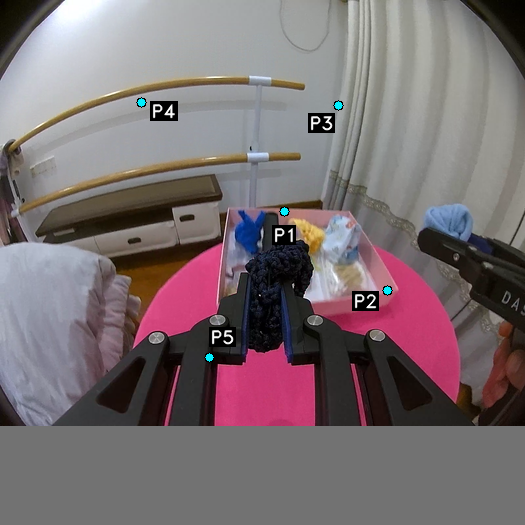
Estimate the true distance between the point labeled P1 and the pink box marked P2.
Around 28.4 cm.
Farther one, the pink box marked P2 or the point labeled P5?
The pink box marked P2.
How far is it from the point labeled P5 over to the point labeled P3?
Around 187.8 cm.
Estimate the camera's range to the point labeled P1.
Around 47.9 cm.
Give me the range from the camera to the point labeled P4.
Around 99.2 cm.
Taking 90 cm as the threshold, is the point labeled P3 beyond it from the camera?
Yes.
